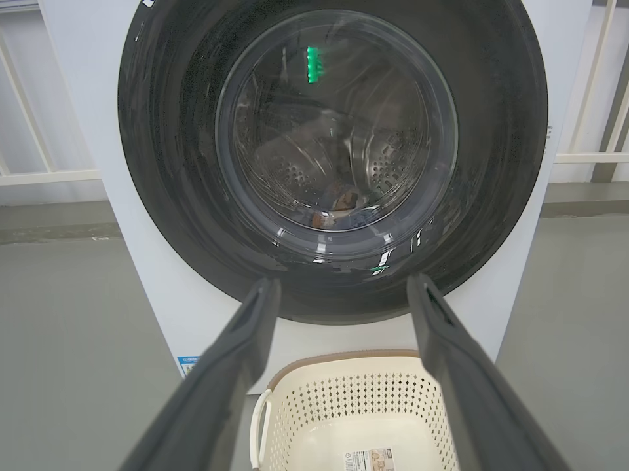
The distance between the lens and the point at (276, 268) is 46 centimeters.
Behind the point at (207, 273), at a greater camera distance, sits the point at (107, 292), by 49 centimeters.
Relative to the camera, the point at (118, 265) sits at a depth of 107 centimeters.
